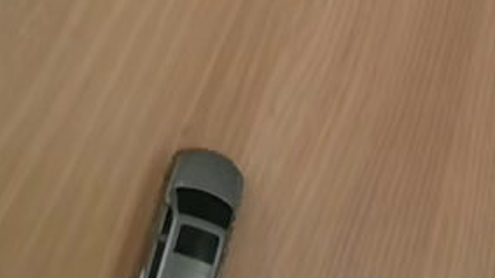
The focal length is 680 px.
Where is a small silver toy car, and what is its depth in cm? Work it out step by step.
Pixel: (196, 214)
Edges: (156, 224), (226, 245)
Size in the image = √((226 − 156)² + (245 − 224)²) = 73 px
Real size ≈ 2.4 cm
Depth = focal length × real size / size in the image = 680 × 2.4 / 73 = 22.4 cm
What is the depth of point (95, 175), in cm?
23.4
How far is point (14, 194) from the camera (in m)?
0.223
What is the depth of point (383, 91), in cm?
28.7
